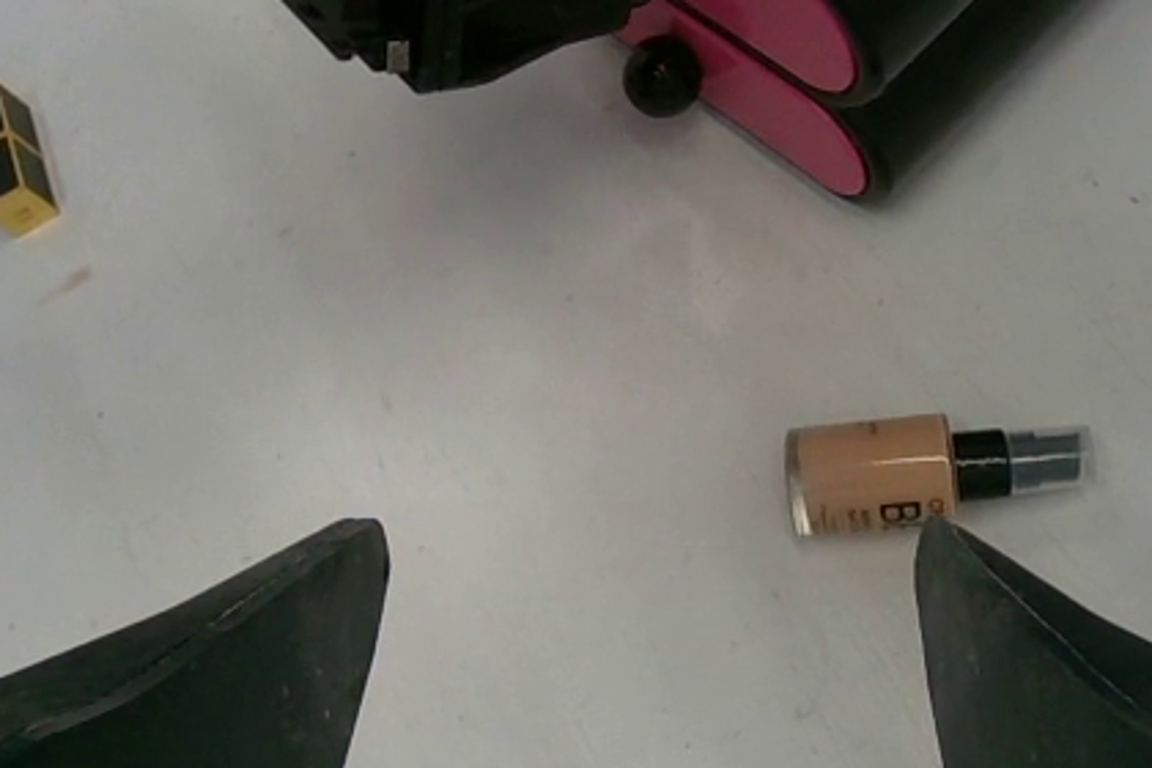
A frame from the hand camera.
> Tell me how wide the round black knob at (659, 78) is.
3.0cm.
> How far do you reckon the round black knob at (659, 78) is from the tan bottle at (879, 475)?
17.5cm.
> Range to the tan bottle at (879, 475)?
33.5cm.
